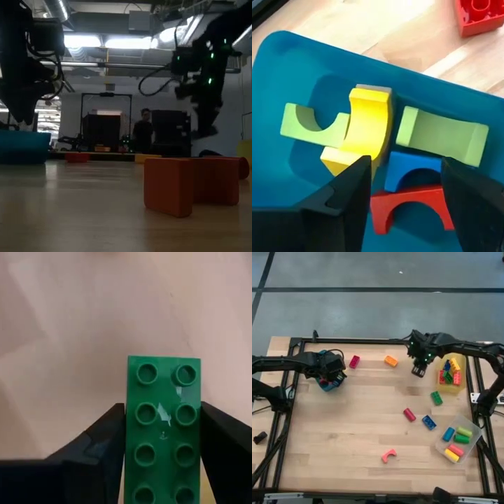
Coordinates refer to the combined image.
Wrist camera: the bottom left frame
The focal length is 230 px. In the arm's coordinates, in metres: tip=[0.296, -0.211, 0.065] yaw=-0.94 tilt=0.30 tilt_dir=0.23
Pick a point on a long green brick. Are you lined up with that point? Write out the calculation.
Long green brick: pixel (162, 426)
Going straight down, the gripper lands at: (158, 416)
Gap right in the image ≈ -0.001 m
Gap up in the image ≈ 0.000 m
Image right, in the arm's axes = (cos(yaw), sin(yaw)) = (cos(-0.94), sin(-0.94)) = (0.590, -0.808)
Image up, in the arm's axes = (-sin(yaw), cos(yaw)) = (0.808, 0.590)
Move = gap right * image right + gap up * image up = -0.001 * (0.590, -0.808) + 0.000 * (0.808, 0.590) = (-0.001, 0.001) m
New position = tip + move = (0.296, -0.211) + (-0.001, 0.001) = (0.295, -0.210) m
Distance to move = sqrt((-0.001)^2 + 0.001^2) = 0.001 m
Lined up (within 0.02 m)? 0.001 < 0.02, so yes
